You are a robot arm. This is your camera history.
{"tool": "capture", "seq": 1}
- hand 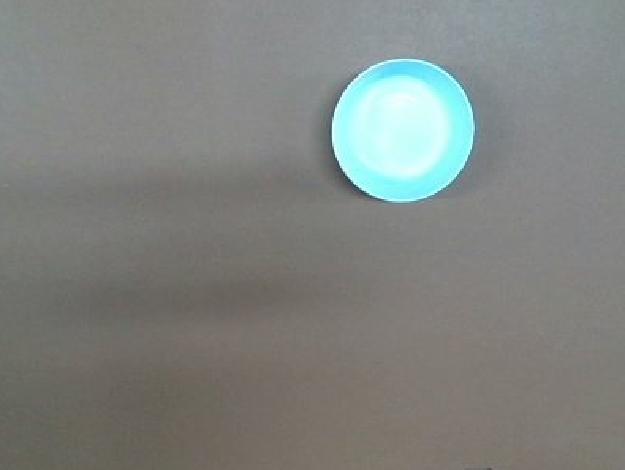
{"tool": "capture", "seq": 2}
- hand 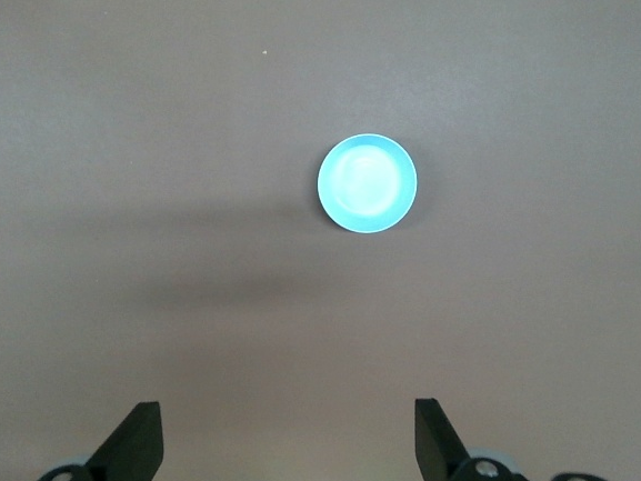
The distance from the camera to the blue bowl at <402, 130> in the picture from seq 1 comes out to fifty-six centimetres.
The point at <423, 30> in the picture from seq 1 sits fifty-four centimetres from the camera.
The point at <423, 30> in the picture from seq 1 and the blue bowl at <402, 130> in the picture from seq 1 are nine centimetres apart.
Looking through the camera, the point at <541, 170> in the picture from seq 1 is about fifty-six centimetres away.
